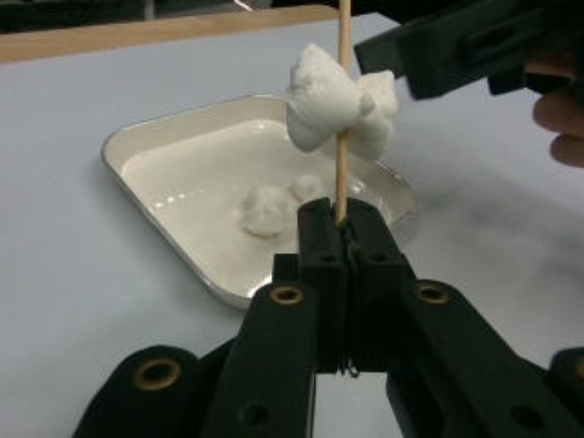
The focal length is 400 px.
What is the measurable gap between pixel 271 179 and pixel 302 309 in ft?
0.648

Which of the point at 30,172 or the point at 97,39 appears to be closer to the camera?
the point at 30,172

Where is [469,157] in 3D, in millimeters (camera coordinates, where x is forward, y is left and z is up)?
(335, -152, 52)

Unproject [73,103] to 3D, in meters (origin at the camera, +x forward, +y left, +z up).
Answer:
(0.284, 0.156, 0.083)

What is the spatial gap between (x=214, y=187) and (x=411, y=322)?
7.71 inches

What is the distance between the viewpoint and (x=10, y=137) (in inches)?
9.69

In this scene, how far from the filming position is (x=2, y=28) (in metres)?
1.559

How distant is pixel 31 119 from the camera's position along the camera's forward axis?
0.860 ft

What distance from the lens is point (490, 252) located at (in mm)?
254

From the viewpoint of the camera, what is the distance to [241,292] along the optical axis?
19.6cm

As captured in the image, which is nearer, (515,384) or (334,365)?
(515,384)

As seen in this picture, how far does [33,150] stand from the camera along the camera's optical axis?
0.794ft

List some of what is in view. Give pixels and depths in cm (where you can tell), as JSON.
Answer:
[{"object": "white marshmallow", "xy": [334, 110], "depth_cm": 10.1}, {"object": "wooden skewer", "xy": [344, 55]}, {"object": "tray", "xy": [207, 241], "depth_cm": 21.5}]

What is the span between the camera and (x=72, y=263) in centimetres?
19.1

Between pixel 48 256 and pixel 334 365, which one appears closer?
pixel 334 365

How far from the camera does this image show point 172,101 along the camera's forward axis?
0.310 m

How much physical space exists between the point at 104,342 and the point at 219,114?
174 millimetres

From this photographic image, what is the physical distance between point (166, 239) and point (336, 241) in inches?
5.03
